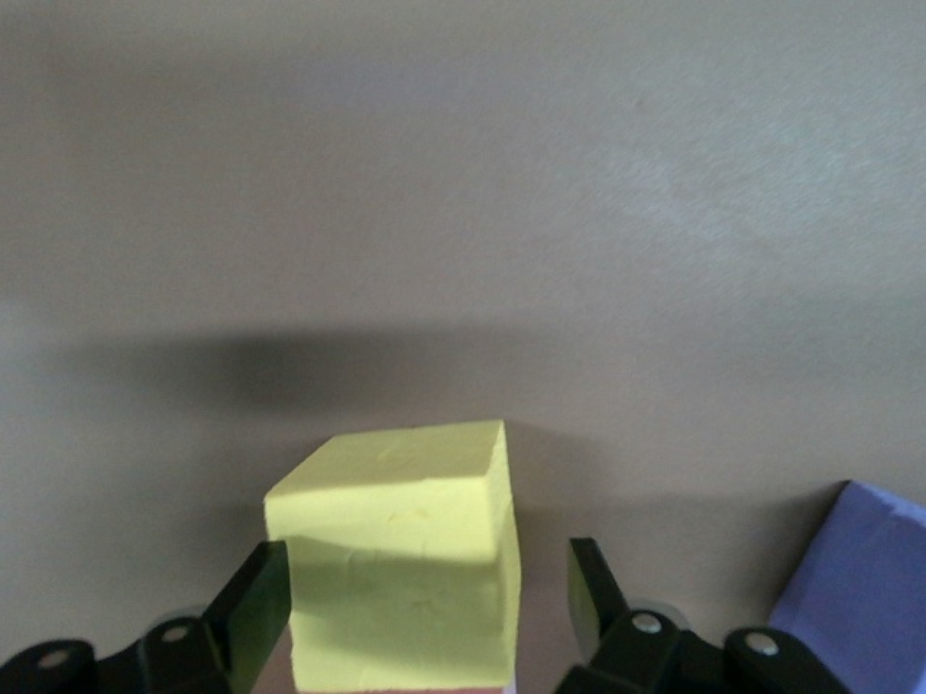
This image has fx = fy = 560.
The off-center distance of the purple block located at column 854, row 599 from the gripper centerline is 12 centimeters right.
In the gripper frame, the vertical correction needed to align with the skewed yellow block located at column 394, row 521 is 2 centimeters up.
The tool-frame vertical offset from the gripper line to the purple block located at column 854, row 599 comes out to 1 centimeter down.
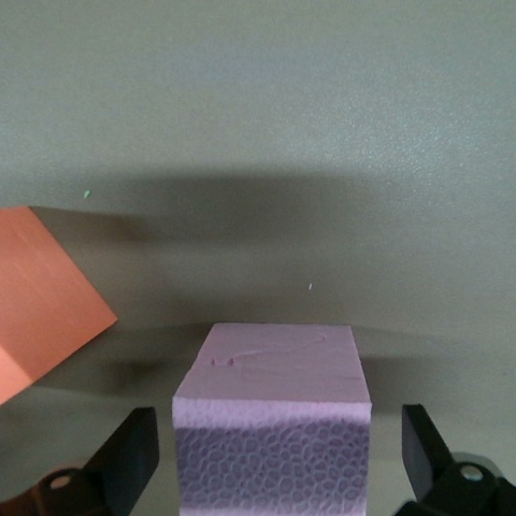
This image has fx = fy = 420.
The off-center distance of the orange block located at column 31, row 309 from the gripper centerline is 9 centimeters left.
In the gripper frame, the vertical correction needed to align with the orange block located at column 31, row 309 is 4 centimeters up.
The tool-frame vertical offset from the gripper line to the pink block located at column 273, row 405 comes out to 2 centimeters up.
